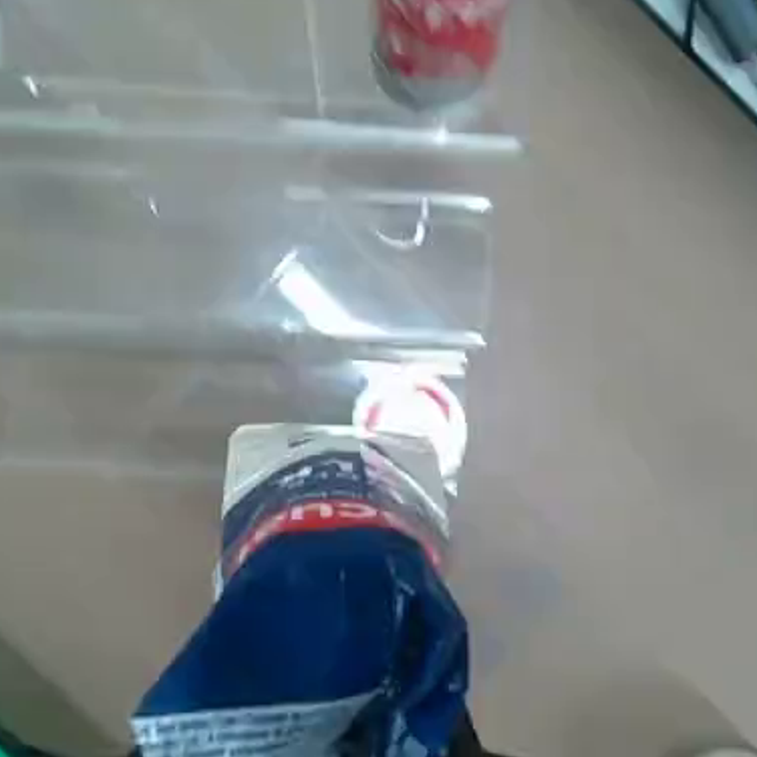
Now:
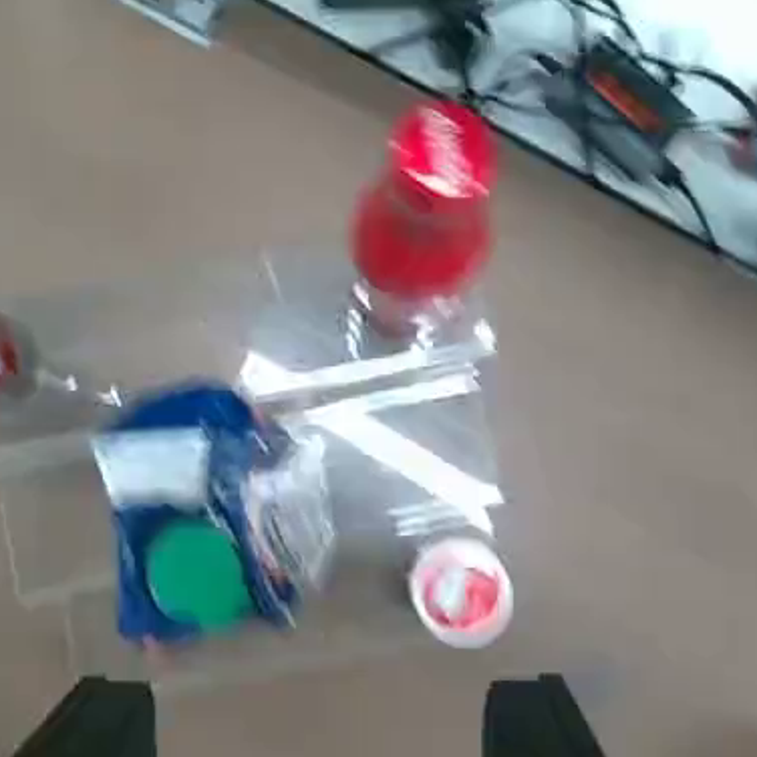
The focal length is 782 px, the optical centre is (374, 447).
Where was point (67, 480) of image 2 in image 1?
[23, 220]
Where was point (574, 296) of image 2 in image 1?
[629, 171]
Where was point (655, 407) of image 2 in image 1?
[682, 318]
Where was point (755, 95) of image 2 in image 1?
out of view
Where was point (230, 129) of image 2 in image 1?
out of view
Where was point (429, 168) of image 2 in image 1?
out of view
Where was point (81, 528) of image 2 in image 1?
[25, 277]
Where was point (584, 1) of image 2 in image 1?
out of view
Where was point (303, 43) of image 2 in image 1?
out of view
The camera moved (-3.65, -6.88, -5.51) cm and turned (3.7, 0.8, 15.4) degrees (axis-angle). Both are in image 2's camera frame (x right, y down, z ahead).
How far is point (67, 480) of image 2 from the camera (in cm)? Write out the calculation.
In image 1: (23, 220)
Lens distortion: small
Without the rotation = (23, 220) rotated by (-3.7, -0.8, -15.4) degrees = (-26, 373)
Parallax in y = 373 - 480 = -107 px
Pixels from centre = 373 - 447 = -74 px
Depth = (focal length · move down - pixels from centre · move ahead) / parallax = (782 · (-6.88) - (-74) · (-5.51)) / (-107) = (-5380.16 - 407.74) / (-107) = -5787.9 / (-107) = 54.1 cm
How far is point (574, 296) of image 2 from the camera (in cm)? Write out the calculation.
In image 1: (629, 171)
Lens distortion: small
Without the rotation = (629, 171) rotated by (-3.7, -0.8, -15.4) degrees = (538, 173)
Parallax in y = 173 - 296 = -123 px
Pixels from centre = 173 - 447 = -274 px
Depth = (focal length · move down - pixels from centre · move ahead) / parallax = (782 · (-6.88) - (-274) · (-5.51)) / (-123) = (-5380.16 - 1509.74) / (-123) = -6889.9 / (-123) = 56.0 cm
